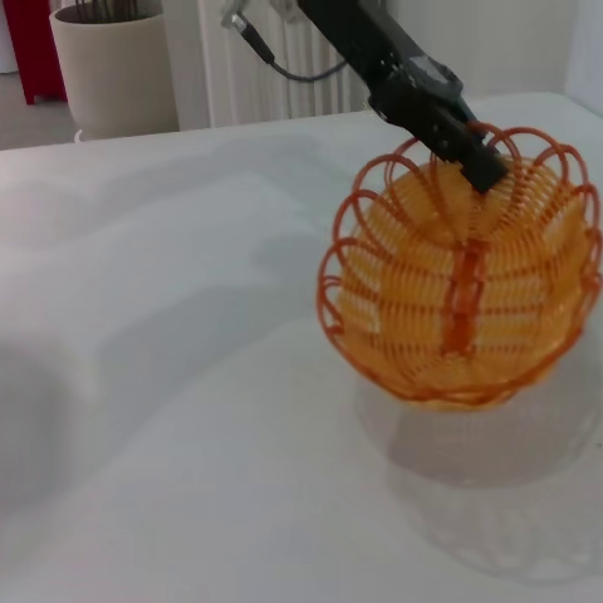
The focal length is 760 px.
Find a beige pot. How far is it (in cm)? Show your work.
Position in the image: (116, 63)
Edges: (63, 77), (168, 62)
Size in the image = sqrt((168 - 63)^2 + (77 - 62)^2) = 106 px
Actual size ≈ 28.8 cm
Distance = focal length * actual size / size in the image = 760 * 28.8 / 106 = 206.5 cm
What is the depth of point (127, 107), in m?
2.127
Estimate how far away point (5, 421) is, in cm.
39.5
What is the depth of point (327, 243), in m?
0.548
